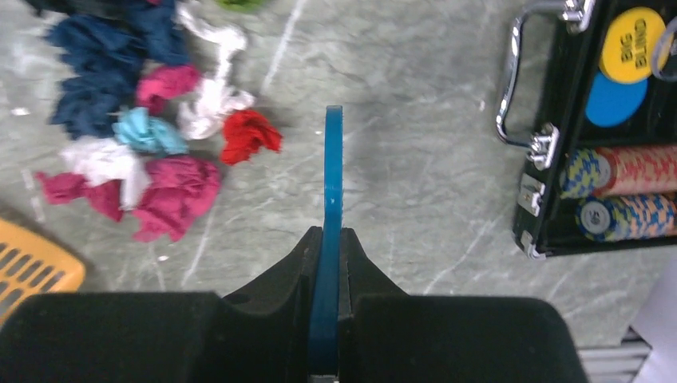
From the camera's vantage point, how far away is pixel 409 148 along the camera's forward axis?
27.9 centimetres

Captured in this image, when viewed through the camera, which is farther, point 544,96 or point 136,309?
point 544,96

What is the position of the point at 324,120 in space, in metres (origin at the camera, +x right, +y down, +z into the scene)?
(-0.015, -0.052, 0.260)

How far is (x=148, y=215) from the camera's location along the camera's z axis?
24.2 centimetres

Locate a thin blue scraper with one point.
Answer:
[333, 183]

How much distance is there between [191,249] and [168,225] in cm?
5.1

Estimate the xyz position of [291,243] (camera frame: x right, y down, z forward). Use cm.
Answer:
(-4.6, 4.7, 30.4)

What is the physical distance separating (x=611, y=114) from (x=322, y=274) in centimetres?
28.7

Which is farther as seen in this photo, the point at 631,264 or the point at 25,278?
the point at 631,264

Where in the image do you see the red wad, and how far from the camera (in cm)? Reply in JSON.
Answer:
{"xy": [249, 134], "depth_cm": 23.0}

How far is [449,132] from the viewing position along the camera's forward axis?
27.7 cm

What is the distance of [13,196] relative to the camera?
0.841ft

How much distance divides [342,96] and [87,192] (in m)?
0.190

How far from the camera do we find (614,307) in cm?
39.4

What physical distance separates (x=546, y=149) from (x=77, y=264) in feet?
1.256

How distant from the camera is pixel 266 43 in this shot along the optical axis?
233mm

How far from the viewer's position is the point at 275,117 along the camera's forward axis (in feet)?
0.837

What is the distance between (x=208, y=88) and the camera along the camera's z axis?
233mm

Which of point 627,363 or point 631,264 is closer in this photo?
point 631,264
